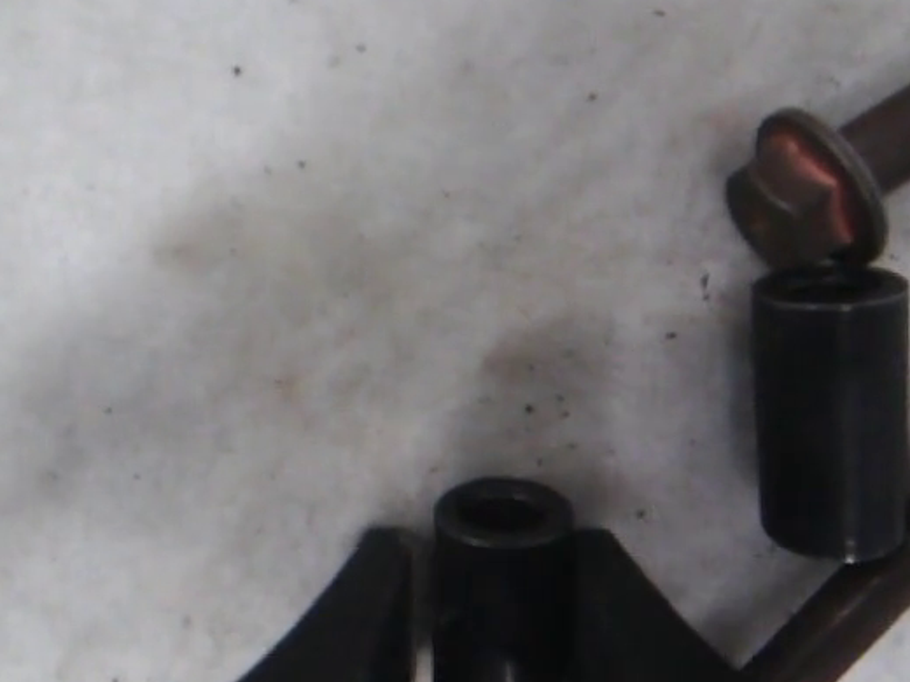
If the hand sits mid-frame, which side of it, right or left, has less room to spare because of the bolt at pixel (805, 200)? Right
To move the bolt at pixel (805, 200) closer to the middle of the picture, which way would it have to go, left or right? Left
